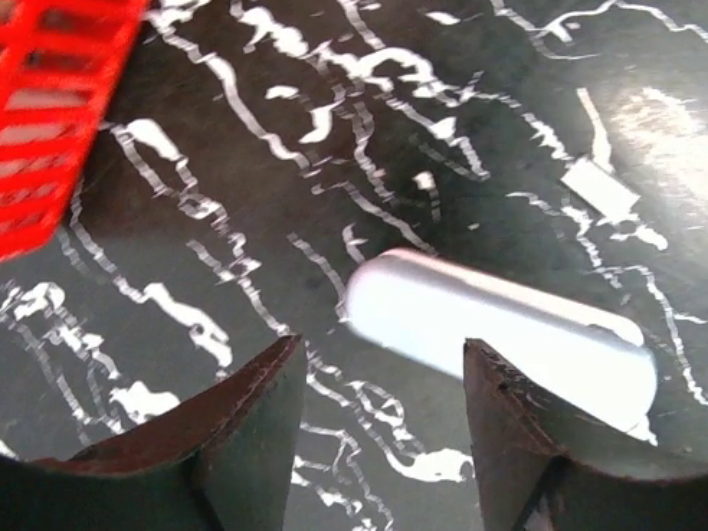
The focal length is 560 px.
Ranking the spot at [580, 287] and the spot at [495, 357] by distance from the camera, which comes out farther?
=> The spot at [580, 287].
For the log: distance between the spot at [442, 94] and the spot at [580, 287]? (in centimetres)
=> Approx. 9.0 cm.
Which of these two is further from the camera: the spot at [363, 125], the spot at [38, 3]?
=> The spot at [363, 125].
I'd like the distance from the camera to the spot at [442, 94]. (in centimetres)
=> Approx. 21.1 cm.
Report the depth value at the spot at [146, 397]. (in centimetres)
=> Approx. 27.9 cm.
